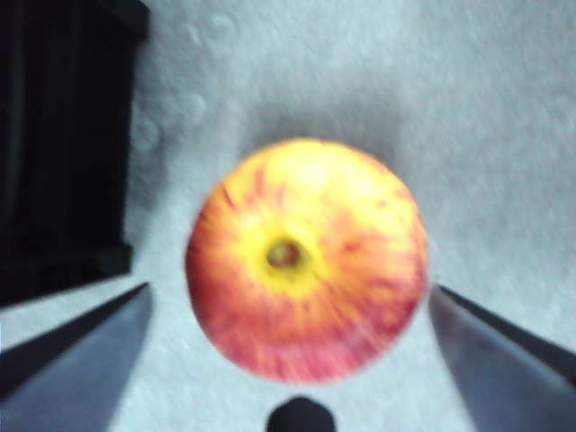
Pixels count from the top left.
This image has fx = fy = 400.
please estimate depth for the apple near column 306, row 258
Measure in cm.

around 10.4 centimeters

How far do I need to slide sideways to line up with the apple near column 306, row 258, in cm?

right: 0.3 centimeters

